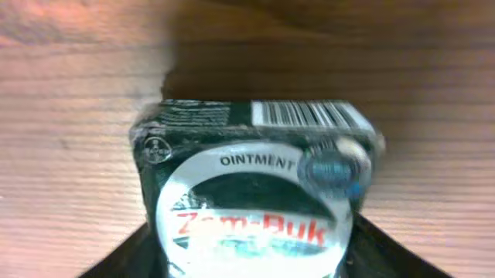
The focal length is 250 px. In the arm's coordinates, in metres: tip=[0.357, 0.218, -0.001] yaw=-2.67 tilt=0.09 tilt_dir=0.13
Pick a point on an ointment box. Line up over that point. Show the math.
Ointment box: pixel (255, 177)
Going straight down, the gripper lands at: (247, 211)
Offset right in the image: about 0.005 m
Offset up in the image: about 0.037 m
Image right, in the arm's axes = (cos(yaw), sin(yaw)) = (cos(-2.67), sin(-2.67)) = (-0.891, -0.454)
Image up, in the arm's axes = (-sin(yaw), cos(yaw)) = (0.454, -0.891)
Move = offset right * image right + offset up * image up = 0.005 * (-0.891, -0.454) + 0.037 * (0.454, -0.891) = (0.012, -0.035) m
Goal = tip + move = (0.357, 0.218) + (0.012, -0.035) = (0.369, 0.183) m
Length of the move = sqrt(0.012^2 + (-0.035)^2) = 0.037 m
Lined up to begin with (within 0.02 m)? 0.037 >= 0.02, so no
